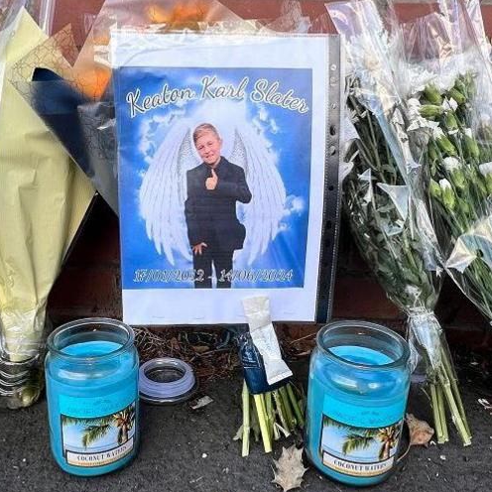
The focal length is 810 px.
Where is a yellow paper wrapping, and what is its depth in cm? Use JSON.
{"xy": [26, 212], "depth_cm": 84.0}
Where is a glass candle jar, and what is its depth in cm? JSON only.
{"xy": [357, 401], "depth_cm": 76.3}
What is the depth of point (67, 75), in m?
0.826
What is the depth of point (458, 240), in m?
0.795
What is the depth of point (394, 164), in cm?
80.4
